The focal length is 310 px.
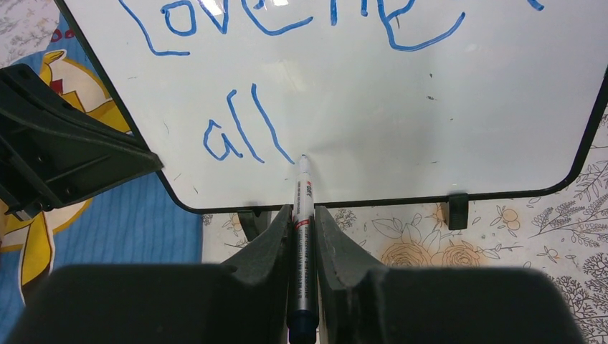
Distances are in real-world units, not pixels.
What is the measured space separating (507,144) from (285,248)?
0.539 ft

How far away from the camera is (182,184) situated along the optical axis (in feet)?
0.834

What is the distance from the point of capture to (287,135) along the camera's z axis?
0.209m

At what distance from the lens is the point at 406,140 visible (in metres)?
0.197

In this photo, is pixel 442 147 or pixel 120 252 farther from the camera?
pixel 120 252

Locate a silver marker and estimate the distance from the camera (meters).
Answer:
(304,208), 0.142 meters

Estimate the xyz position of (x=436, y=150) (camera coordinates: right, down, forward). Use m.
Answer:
(0.083, -0.017, 0.198)

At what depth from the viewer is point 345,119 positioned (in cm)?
19.4

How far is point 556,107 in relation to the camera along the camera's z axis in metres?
0.170

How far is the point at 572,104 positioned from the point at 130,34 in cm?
25.4

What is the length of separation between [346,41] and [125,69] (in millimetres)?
141

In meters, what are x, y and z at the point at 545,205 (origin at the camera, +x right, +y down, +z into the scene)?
(0.181, 0.022, 0.232)

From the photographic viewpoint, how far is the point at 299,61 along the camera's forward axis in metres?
0.176

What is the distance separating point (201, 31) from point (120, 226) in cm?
22.5

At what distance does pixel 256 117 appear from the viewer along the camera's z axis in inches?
8.03

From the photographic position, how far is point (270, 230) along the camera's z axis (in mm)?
111

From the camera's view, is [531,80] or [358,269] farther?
[531,80]

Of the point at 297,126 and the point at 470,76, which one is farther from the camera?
the point at 297,126
